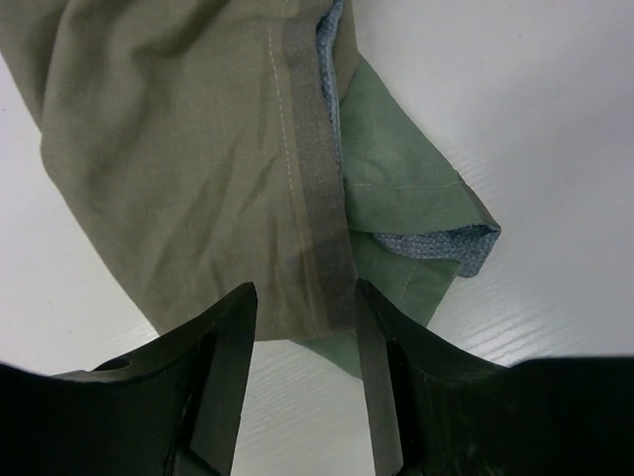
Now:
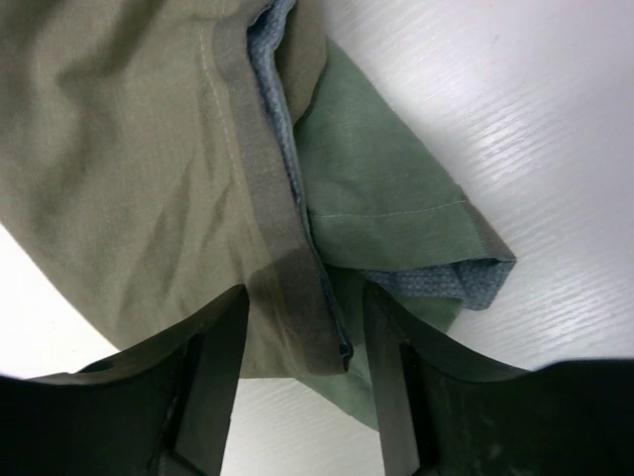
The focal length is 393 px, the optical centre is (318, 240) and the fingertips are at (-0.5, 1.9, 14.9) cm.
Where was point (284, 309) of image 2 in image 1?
[313, 266]
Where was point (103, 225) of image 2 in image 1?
[150, 187]
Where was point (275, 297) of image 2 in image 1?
[307, 255]
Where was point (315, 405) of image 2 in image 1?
[322, 372]
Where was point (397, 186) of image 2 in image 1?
[411, 167]
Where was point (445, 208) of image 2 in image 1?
[447, 187]
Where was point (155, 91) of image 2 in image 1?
[213, 74]
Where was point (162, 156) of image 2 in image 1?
[212, 130]
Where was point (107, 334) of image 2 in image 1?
[136, 295]
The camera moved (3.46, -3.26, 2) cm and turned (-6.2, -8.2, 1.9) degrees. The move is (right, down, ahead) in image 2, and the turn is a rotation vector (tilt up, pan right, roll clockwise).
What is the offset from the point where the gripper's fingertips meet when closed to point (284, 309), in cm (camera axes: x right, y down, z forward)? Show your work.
In image 1: (313, 266)
Lens distortion: small
Corrected for the turn = (313, 266) rotated by (6.2, 8.2, -1.9) degrees = (370, 223)
Parallax in x = 370 - 284 = 86 px
Pixels from centre = 370 - 318 = 52 px
Depth = (focal length * move right - pixels from centre * move ahead) / parallax = (393 * 3.46 - 52 * 2) / 86 = (1359.78 - 104) / 86 = 1255.78 / 86 = 14.6 cm
Right of the camera = (x - centre x) * depth / focal length = (284 - 318) * 14.6 / 393 = -1.3 cm
Down from the camera = (y - centre y) * depth / focal length = (309 - 240) * 14.6 / 393 = 2.6 cm
Offset = (right, down, depth) - fingertips = (-1.3, 2.6, 14.6) - (-0.5, 1.9, 14.9) = (-0.8, 0.7, -0.3) cm
Is that point where the fingertips would close? yes
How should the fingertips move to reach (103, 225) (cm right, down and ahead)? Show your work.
In image 1: (150, 187)
Lens distortion: small
Corrected for the turn = (150, 187) rotated by (6.2, 8.2, -1.9) degrees = (208, 151)
Parallax in x = 208 - 103 = 105 px
Pixels from centre = 208 - 318 = -110 px
Depth = (focal length * move right - pixels from centre * move ahead) / parallax = (393 * 3.46 - (-110) * 2) / 105 = (1359.78 - (-220)) / 105 = 1579.78 / 105 = 15.0 cm
Right of the camera = (x - centre x) * depth / focal length = (103 - 318) * 15.0 / 393 = -8.2 cm
Down from the camera = (y - centre y) * depth / focal length = (225 - 240) * 15.0 / 393 = -0.6 cm
Offset = (right, down, depth) - fingertips = (-8.2, -0.6, 15.0) - (-0.5, 1.9, 14.9) = (-7.7, -2.5, 0.1) cm
Is that point where the fingertips would close? no
